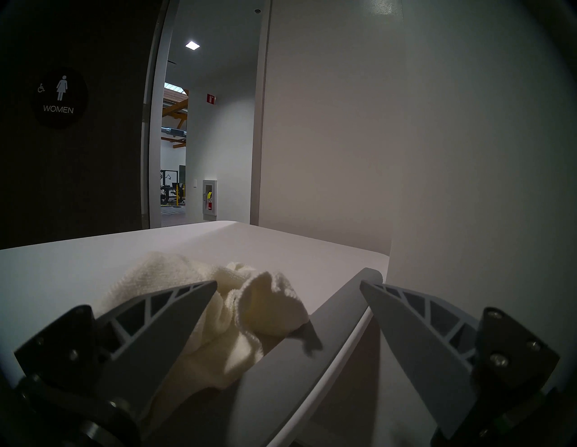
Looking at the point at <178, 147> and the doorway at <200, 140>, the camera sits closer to the doorway at <200, 140>.
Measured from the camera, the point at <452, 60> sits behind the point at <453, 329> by 13.1 centimetres.
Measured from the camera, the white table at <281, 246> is 41.2 centimetres away.
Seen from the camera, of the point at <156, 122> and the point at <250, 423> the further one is the point at <156, 122>.
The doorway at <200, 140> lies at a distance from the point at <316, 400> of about 394.2 centimetres.
